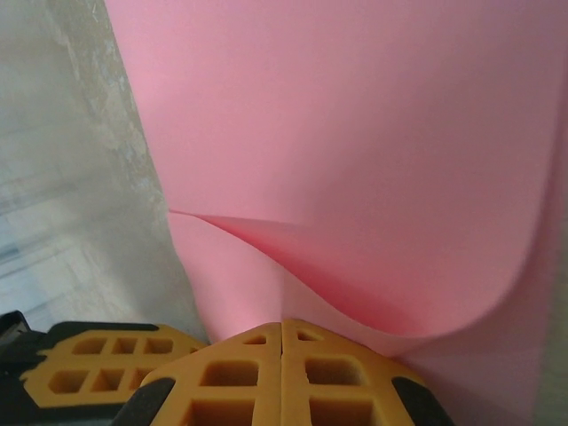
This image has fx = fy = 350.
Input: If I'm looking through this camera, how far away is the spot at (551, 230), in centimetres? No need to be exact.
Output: Estimated at 4 centimetres.
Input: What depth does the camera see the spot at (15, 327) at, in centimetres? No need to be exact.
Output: 15 centimetres.
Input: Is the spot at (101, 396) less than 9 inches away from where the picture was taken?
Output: yes
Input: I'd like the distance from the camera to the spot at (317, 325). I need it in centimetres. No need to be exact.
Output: It's about 9 centimetres away.
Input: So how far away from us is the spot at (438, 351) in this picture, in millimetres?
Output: Close to 61 millimetres.
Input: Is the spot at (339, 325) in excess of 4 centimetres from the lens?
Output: yes
